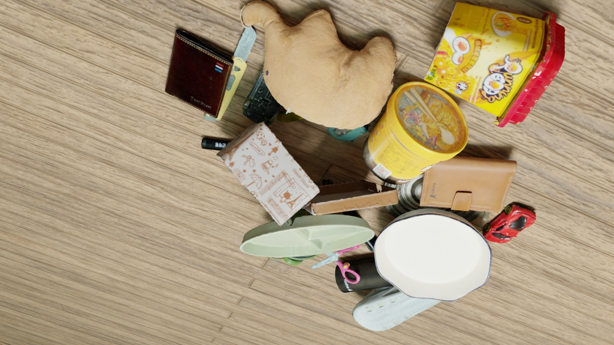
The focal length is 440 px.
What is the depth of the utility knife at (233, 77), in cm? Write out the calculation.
Edge pixels: (254, 29), (211, 121)
Real size across the line of sight ≈ 15.5 cm
Size in pixels = sqrt((254 - 211)^2 + (121 - 29)^2) = 102 px
Distance from the camera = focal length * real size / size in pixels = 440 * 15.5 / 102 = 66.9 cm
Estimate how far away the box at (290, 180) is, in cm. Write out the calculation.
Edge pixels: (244, 130), (392, 204)
Real size across the line of sight ≈ 25.7 cm
Size in pixels = sqrt((392 - 244)^2 + (204 - 130)^2) = 165 px
Distance from the camera = focal length * real size / size in pixels = 440 * 25.7 / 165 = 68.5 cm
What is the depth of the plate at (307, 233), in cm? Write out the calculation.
Edge pixels: (240, 246), (374, 232)
Real size across the line of sight ≈ 23.1 cm
Size in pixels = sqrt((374 - 240)^2 + (246 - 232)^2) = 135 px
Distance from the camera = focal length * real size / size in pixels = 440 * 23.1 / 135 = 75.3 cm
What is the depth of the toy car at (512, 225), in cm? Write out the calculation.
Edge pixels: (486, 239), (531, 206)
Real size across the line of sight ≈ 9.9 cm
Size in pixels = sqrt((531 - 486)^2 + (239 - 206)^2) = 56 px
Distance from the camera = focal length * real size / size in pixels = 440 * 9.9 / 56 = 77.8 cm
